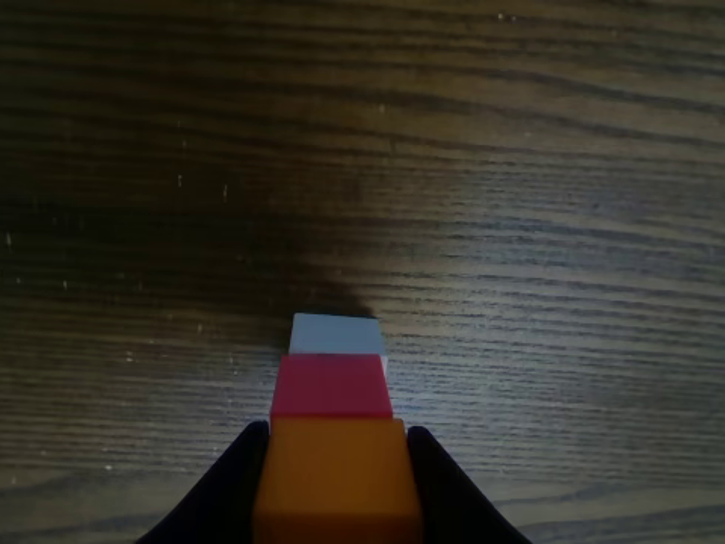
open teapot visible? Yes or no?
no
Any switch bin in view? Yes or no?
no
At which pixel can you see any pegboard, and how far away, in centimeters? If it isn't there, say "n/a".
n/a
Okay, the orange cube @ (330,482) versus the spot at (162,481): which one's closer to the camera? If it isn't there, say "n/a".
the orange cube @ (330,482)
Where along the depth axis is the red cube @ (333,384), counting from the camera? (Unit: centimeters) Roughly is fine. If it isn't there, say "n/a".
11 cm
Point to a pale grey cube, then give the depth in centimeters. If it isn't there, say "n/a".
(337,333), 14 cm
